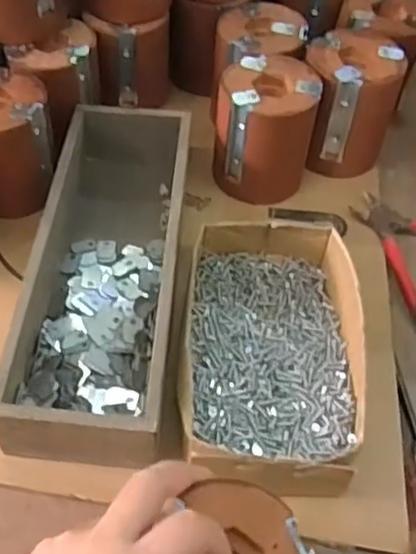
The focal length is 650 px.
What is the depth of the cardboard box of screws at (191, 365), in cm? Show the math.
Edges: (280, 222), (280, 495)
True size ≈ 18.4 cm
Size in the image = 495 - 222 = 273 px
Depth = focal length · true size / size in the image = 650 · 18.4 / 273 = 43.8 cm
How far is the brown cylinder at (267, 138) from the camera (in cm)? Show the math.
Edges: (268, 55), (268, 205)
True size ≈ 12.6 cm
Size in the image = 205 - 55 = 150 px
Depth = focal length · true size / size in the image = 650 · 12.6 / 150 = 54.6 cm
